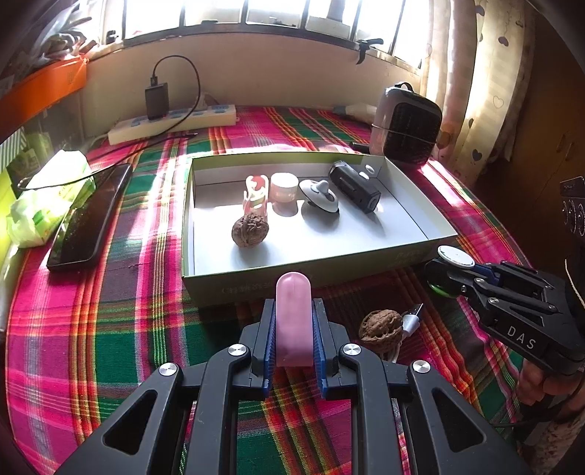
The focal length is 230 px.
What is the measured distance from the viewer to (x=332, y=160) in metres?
0.258

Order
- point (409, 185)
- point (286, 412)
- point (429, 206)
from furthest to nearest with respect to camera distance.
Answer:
1. point (409, 185)
2. point (429, 206)
3. point (286, 412)

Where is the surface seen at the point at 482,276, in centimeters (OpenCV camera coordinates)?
(13.3, 2.6, 11.7)

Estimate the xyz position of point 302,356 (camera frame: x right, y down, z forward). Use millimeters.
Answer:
(5, 54, 94)

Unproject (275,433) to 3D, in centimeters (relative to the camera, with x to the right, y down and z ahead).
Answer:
(-1.0, 11.1, 9.3)

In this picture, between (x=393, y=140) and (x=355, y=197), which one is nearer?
(x=355, y=197)

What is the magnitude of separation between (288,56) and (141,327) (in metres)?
0.578

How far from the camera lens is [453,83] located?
333 millimetres

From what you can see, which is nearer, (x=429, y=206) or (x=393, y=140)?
(x=429, y=206)

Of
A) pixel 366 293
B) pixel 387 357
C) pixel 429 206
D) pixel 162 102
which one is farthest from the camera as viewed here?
pixel 162 102

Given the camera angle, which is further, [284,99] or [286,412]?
[284,99]

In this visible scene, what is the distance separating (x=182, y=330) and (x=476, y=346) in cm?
24.6

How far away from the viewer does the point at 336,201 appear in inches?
8.65

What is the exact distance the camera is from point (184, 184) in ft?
0.761

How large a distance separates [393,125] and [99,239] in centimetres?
39.2

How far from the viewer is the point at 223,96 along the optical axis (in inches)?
17.46

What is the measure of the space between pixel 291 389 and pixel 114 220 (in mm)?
224

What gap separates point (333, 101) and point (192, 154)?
43.4 cm

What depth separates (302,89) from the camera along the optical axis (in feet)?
1.604

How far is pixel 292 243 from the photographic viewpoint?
0.630 feet

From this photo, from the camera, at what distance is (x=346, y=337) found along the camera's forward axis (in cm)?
8.6

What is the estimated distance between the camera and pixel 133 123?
315 mm

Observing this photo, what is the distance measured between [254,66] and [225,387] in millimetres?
571
